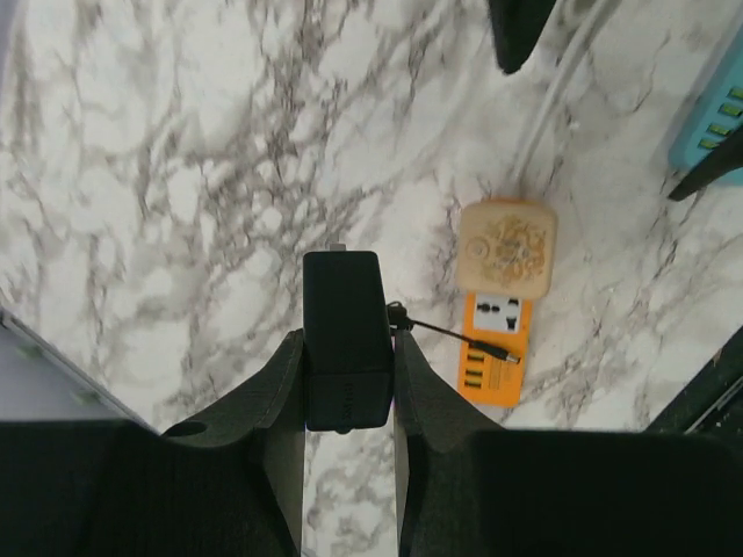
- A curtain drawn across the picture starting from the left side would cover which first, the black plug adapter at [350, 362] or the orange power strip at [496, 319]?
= the black plug adapter
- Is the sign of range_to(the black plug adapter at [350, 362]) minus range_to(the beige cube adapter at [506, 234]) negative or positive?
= negative
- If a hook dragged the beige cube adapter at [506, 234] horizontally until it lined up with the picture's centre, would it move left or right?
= left
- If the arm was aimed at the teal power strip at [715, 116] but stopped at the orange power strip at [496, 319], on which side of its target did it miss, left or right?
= left
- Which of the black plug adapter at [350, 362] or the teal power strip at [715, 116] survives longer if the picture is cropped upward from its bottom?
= the teal power strip
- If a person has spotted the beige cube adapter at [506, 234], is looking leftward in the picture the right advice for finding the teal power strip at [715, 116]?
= no
